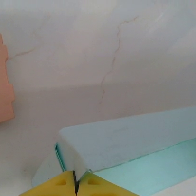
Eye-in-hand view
Input: Give the lateral move that would center the gripper on the pale green paper box at column 144, row 138. Answer in millimetres. Use a full sentence.
Output: Taken left-right from the claw, the pale green paper box at column 144, row 138 is located 38 millimetres to the right.
Input: In the wrist camera's image, what's the vertical gap between the pale green paper box at column 144, row 138 and the gripper's pointing direction? Answer in millimetres. Use a full sentence.
Output: To line the gripper up with the pale green paper box at column 144, row 138 in its own frame, it must move 14 millimetres up.
Input: How far away along the pointing direction is the pale green paper box at column 144, row 138 from the gripper fingertips? Answer in millimetres. Use a full sentence.
Output: The approach depth from the fingertips to the pale green paper box at column 144, row 138 is about 20 millimetres.
